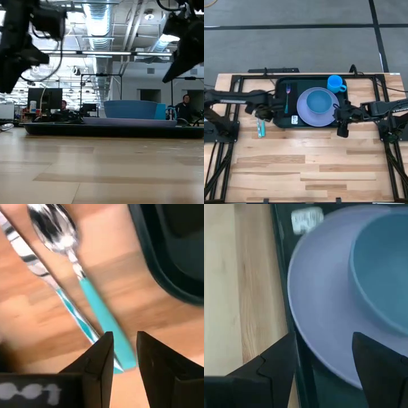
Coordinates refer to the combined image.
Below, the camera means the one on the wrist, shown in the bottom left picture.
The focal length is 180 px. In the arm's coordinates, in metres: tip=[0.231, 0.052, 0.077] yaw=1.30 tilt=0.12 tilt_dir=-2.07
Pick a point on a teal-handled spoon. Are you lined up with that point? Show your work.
Teal-handled spoon: pixel (76, 266)
Where the gripper would land: (129, 299)
Error right in the picture ~ -0.054 m
Error up in the picture ~ 0.035 m
Picture right, in the arm's axes = (cos(yaw), sin(yaw)) = (cos(1.30), sin(1.30)) = (0.267, 0.964)
Picture up, in the arm's axes = (-sin(yaw), cos(yaw)) = (-0.964, 0.267)
Move = error right * picture right + error up * picture up = -0.054 * (0.267, 0.964) + 0.035 * (-0.964, 0.267) = (-0.048, -0.043) m
Goal = tip + move = (0.231, 0.052) + (-0.048, -0.043) = (0.183, 0.009) m
Length of the move = sqrt((-0.048)**2 + (-0.043)**2) = 0.064 m
Lined up (within 0.02 m)? 0.064 >= 0.02, so no
